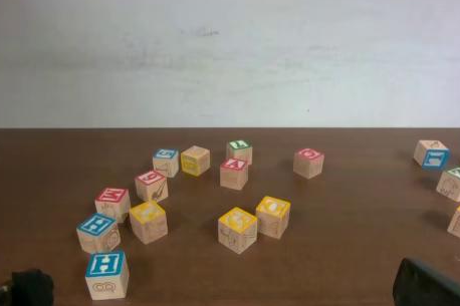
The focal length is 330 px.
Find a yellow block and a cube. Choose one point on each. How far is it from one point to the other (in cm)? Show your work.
Yellow block: at (274, 207), depth ≈ 35.6 cm
Cube: at (106, 273), depth ≈ 27.6 cm
Offset across the image ≈ 16.4 cm
Depth offset = 35.6 − 27.6 = 8.0 cm
Total distance = √(offset across the image² + depth offset²) = √(16.4² + 8.0²) = 18.2 cm
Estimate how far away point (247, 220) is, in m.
0.338
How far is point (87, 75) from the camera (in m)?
0.595
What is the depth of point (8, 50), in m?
0.578
